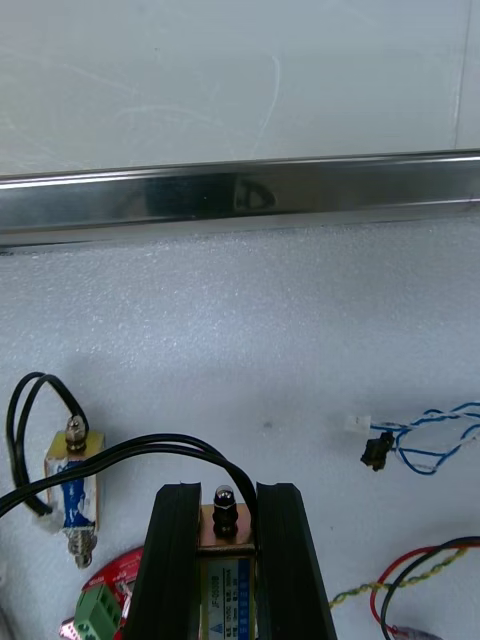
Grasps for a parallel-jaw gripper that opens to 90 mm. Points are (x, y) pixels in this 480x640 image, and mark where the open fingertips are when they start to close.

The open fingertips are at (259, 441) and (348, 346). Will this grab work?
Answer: No

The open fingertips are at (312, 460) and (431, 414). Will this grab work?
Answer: Yes

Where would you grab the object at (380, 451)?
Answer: [[334, 423], [402, 456]]

